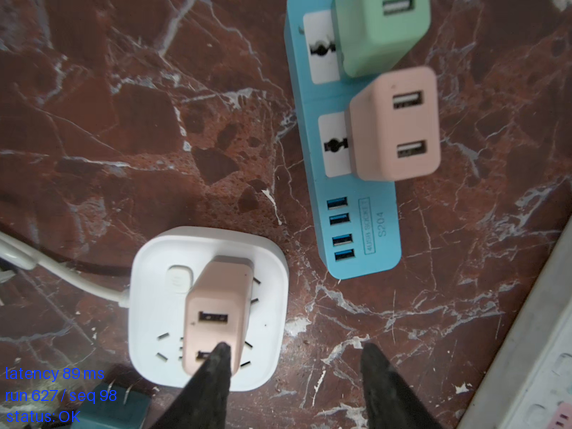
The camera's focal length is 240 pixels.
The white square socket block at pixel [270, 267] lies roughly 63 millimetres from the fingertips.
